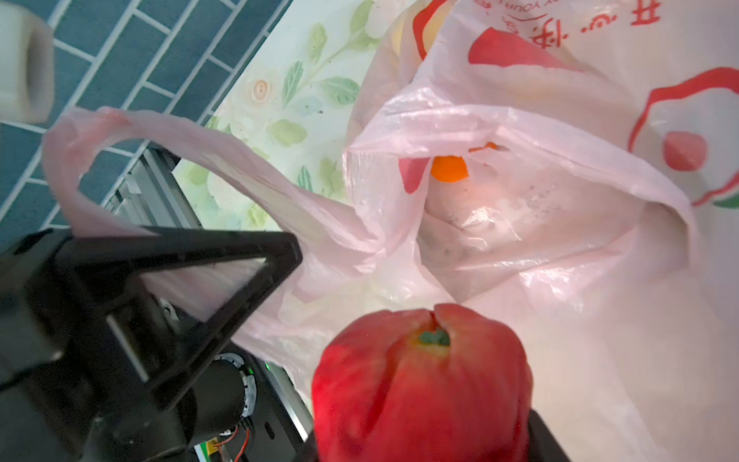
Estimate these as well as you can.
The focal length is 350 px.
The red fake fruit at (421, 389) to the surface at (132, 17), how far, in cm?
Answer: 47.0 centimeters.
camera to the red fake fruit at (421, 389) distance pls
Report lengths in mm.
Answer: 71 millimeters.
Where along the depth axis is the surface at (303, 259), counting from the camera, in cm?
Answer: 18.3 centimeters.
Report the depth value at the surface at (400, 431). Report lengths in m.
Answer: 0.068 meters.
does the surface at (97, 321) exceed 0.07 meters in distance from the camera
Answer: Yes.
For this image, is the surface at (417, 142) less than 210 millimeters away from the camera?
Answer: Yes.
